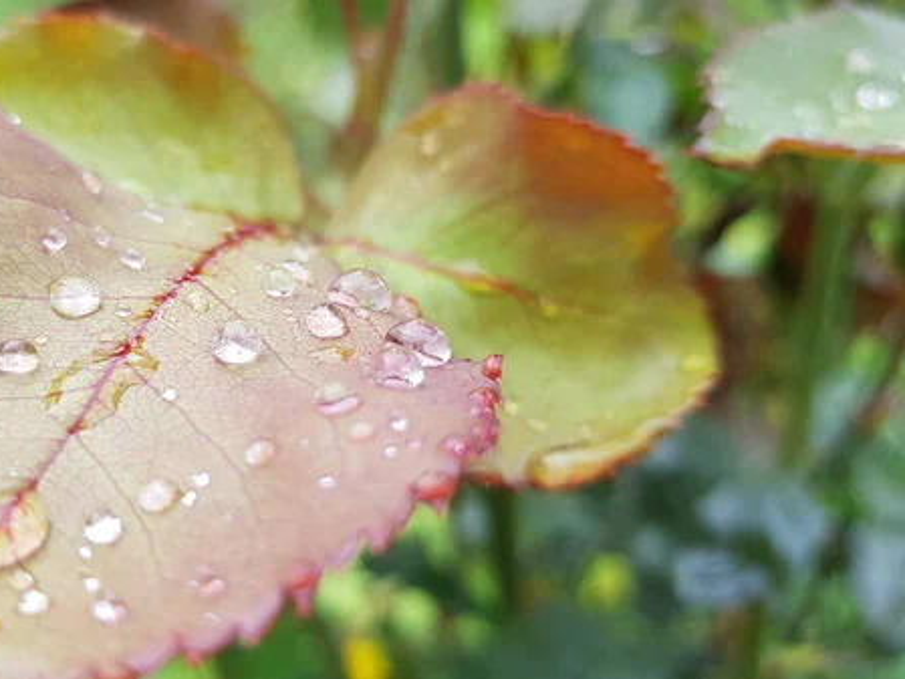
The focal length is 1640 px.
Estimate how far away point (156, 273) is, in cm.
11.0
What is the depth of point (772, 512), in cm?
16.8
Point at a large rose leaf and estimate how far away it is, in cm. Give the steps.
Position in the image: (541, 275)
Endpoints: (420, 113), (658, 432)
Span in pixels = √((658 − 420)² + (432 − 113)²) = 398 px
Real span ≈ 3.0 cm
Distance = focal length × real span ÷ span in pixels = 1640 × 3.0 ÷ 398 = 12.4 cm
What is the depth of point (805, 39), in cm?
12.8
